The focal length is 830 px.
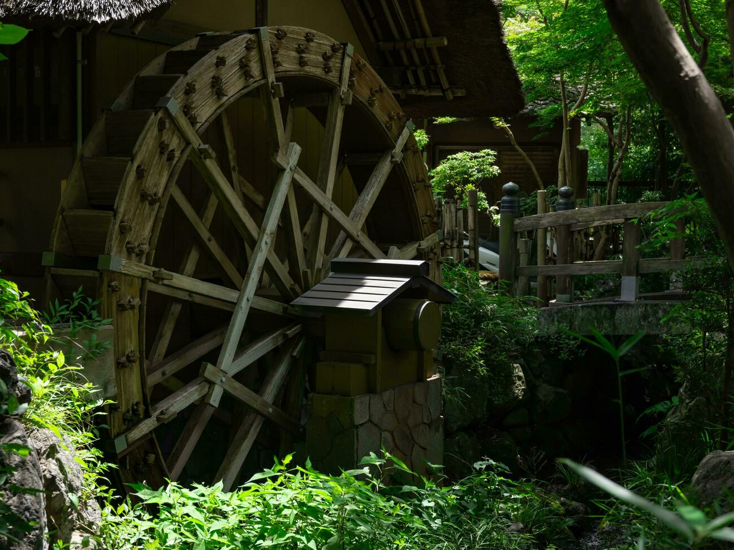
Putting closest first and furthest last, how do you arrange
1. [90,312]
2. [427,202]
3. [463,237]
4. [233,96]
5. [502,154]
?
[90,312], [233,96], [427,202], [463,237], [502,154]

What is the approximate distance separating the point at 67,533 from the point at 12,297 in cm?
79

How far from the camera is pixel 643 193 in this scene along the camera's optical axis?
14142 mm

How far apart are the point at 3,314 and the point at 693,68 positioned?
2.26 meters

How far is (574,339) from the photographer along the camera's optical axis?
8439 mm

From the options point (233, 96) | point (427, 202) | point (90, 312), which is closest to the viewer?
point (90, 312)

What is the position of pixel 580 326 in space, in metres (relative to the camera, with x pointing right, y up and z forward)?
(2.15, -0.52, 8.33)

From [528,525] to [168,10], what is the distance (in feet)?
13.0

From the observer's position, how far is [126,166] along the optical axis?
446cm

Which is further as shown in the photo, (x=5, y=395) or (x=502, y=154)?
(x=502, y=154)

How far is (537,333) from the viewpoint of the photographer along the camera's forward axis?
822 centimetres

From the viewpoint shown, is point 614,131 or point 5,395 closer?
point 5,395

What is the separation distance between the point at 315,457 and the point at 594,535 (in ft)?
6.70

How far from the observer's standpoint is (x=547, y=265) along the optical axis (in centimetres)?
869

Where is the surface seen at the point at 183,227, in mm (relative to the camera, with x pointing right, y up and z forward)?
(-1320, 341, 5965)

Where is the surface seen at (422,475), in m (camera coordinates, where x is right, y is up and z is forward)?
(0.39, -1.41, 5.83)

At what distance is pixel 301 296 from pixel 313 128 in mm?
2340

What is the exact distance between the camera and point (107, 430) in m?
4.26

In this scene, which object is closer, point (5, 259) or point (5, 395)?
point (5, 395)

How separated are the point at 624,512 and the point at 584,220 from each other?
5.20 metres

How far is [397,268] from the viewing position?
17.5 ft

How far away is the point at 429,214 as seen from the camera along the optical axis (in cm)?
719

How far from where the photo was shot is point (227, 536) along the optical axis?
294 cm
